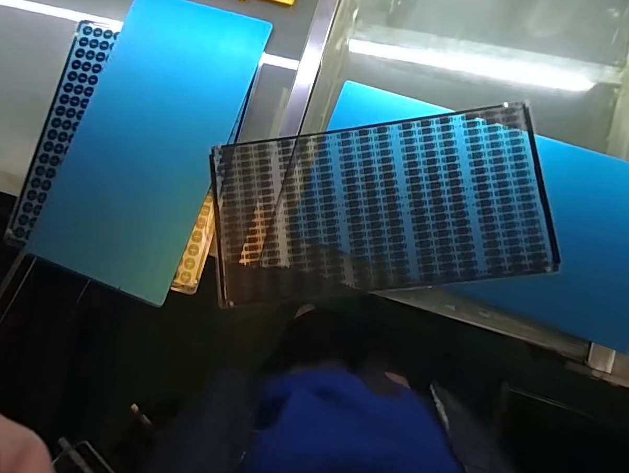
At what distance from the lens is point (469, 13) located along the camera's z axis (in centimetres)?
60.2

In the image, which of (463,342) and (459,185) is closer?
(459,185)

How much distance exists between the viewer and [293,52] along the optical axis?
24.59 inches

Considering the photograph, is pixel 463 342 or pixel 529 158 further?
pixel 463 342

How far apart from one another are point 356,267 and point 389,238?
0.065 metres

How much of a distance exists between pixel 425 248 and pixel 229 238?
0.985 feet

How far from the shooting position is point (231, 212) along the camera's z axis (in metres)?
0.594

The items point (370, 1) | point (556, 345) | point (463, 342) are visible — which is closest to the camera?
point (556, 345)

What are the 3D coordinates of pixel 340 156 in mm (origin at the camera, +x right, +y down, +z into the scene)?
(41, -124, 585)

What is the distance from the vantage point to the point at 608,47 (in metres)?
0.580

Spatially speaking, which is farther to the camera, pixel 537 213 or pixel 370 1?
pixel 370 1

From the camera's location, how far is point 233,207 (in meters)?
0.595

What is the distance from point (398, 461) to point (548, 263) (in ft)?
1.229

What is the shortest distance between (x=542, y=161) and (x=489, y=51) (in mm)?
198

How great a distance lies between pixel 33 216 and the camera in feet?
2.114

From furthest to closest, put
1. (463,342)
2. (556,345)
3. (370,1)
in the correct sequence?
(463,342) > (370,1) > (556,345)

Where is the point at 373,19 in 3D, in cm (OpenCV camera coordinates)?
(9.6, -35.5, 61.6)

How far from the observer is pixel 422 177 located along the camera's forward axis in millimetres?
566

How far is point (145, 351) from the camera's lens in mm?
1377

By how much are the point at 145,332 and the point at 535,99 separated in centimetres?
137.1

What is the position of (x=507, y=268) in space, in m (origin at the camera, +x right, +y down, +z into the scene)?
(0.275, 0.045, 0.534)

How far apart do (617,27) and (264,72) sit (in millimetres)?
555

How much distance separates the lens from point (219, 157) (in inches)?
23.83
